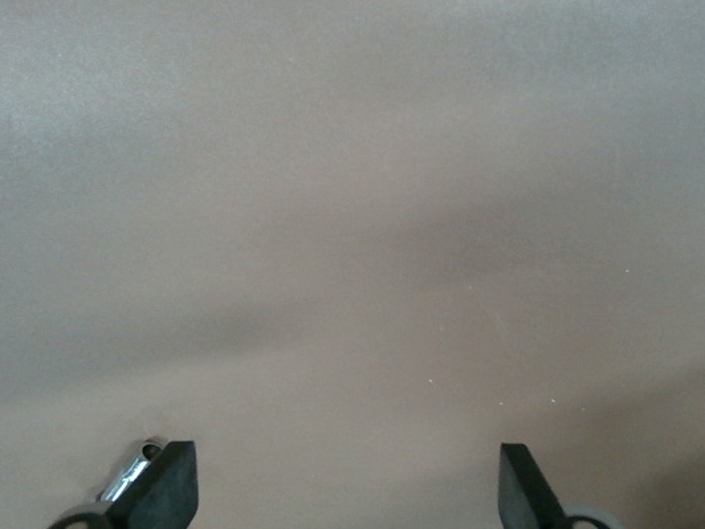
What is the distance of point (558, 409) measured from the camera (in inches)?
12.95

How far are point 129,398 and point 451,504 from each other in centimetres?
22.3

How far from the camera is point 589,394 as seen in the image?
0.327 meters

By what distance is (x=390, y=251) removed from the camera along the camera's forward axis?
0.281 m

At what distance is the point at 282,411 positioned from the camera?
312 millimetres

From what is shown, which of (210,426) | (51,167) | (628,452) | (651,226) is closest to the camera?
(51,167)

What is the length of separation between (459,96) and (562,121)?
0.058m

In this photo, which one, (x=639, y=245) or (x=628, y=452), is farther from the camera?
(x=628, y=452)

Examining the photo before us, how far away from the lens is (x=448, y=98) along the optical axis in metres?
0.254

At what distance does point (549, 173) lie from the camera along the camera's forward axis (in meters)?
0.272

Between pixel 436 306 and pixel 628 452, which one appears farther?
pixel 628 452

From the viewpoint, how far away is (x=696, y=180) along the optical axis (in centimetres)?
28.0

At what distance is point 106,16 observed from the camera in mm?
232

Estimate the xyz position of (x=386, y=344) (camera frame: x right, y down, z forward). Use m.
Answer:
(0.020, 0.047, 0.301)

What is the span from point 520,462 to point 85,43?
0.801 ft

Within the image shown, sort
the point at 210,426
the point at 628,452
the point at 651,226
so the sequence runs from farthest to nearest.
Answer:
the point at 628,452 > the point at 210,426 > the point at 651,226

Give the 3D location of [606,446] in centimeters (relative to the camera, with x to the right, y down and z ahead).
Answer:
(17.7, 12.7, 34.4)

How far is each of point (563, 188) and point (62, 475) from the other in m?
0.339

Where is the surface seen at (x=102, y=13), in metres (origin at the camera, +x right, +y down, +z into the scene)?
(-0.109, -0.109, 0.232)

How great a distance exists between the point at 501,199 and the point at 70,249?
22.5 cm

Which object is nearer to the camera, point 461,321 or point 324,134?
point 324,134

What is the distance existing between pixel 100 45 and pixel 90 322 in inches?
5.50

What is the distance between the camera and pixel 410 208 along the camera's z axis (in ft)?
0.896
